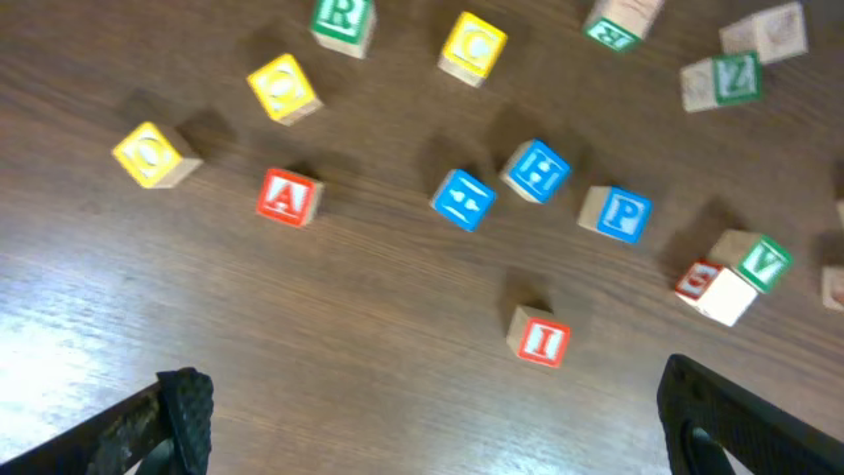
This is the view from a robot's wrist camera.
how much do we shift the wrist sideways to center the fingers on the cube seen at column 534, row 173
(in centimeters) Should be 7.2 cm to the right.
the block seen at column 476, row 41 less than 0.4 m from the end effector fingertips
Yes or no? yes
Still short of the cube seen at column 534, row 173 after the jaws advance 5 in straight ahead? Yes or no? yes
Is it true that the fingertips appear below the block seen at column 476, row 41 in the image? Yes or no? Yes.
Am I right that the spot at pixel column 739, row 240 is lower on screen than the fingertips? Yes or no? No.
